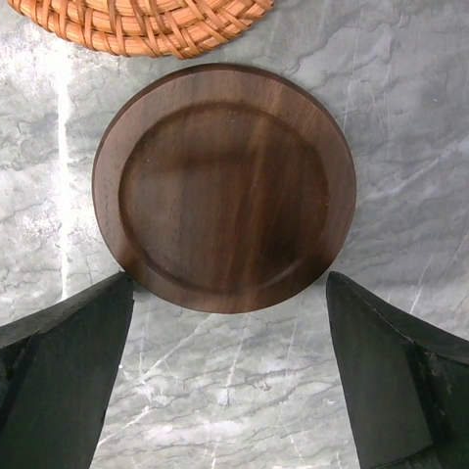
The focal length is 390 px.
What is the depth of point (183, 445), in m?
0.196
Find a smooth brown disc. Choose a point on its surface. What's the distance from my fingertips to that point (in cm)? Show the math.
Where the fingertips would meet: at (228, 280), depth ≈ 14.9 cm
Smooth brown disc: at (225, 170), depth ≈ 12.6 cm
Ahead = object depth - fingertip depth = 12.6 - 14.9 = -2.3 cm
Right of the fingertips ≈ 0.0 cm
Down from the fingertips ≈ -3.9 cm
Total distance = sqrt(ahead^2 + right^2 + down^2) = sqrt((-2.3)^2 + 0.0^2 + (-3.9)^2) = 4.5 cm
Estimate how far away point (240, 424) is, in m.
0.190
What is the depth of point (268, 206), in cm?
13.2
